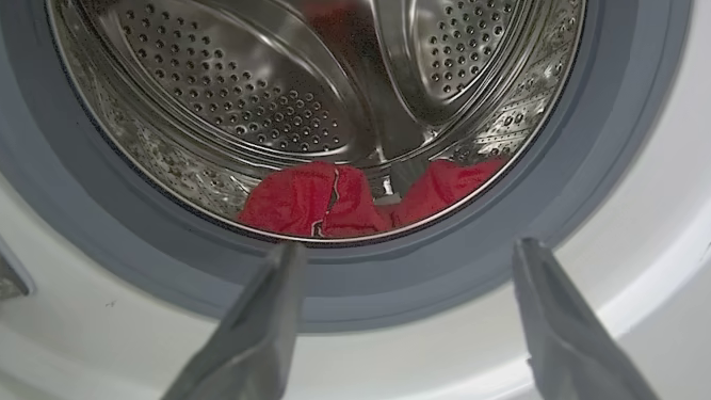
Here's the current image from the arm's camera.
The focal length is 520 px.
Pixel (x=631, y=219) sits 30.9 centimeters from the camera.
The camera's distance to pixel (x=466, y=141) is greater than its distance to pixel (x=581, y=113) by 34.3 centimeters.
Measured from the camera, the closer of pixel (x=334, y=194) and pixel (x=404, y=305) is pixel (x=404, y=305).
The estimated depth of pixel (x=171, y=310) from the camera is 31.8 centimeters.
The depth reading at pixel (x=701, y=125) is 27.8 centimeters.
